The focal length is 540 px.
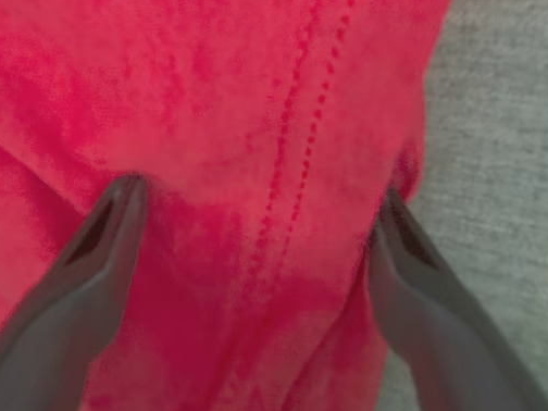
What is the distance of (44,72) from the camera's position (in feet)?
0.35

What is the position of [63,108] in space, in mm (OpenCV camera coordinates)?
(-44, -20, 108)

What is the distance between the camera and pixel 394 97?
0.289 feet

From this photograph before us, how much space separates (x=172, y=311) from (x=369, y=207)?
4.9 cm

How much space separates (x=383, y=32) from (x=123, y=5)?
0.05 metres

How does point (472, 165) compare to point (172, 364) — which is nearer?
point (472, 165)

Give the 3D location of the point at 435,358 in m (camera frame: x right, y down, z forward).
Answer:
(0.021, 0.020, 0.077)

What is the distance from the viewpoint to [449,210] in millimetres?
96

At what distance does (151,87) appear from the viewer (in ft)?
0.33

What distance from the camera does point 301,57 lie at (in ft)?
0.29

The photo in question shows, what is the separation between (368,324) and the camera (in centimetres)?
10.6

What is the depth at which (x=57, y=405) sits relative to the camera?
0.07 m

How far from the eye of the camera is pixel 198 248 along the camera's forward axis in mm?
109

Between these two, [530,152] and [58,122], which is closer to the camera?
[530,152]

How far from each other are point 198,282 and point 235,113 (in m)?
0.04

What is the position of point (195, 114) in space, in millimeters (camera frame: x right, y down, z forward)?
(-15, -17, 98)

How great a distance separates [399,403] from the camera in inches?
4.48

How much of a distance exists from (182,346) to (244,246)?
31mm

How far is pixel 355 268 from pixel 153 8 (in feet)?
0.20

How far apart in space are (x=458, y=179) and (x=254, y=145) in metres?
0.04
